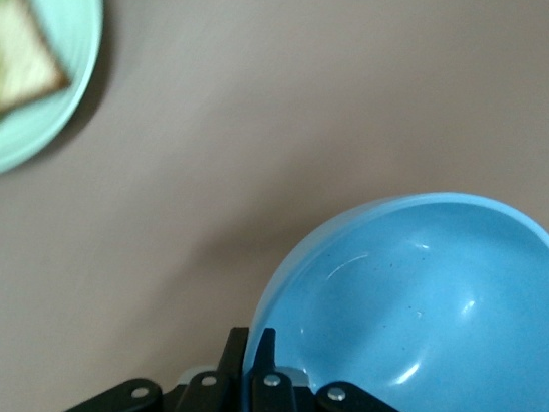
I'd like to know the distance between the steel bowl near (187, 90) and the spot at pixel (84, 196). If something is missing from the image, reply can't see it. can't see it
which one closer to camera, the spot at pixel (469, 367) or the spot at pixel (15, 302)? The spot at pixel (469, 367) is in front.
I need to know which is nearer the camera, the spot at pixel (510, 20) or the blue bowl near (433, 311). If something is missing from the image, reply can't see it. The blue bowl near (433, 311) is nearer the lens.
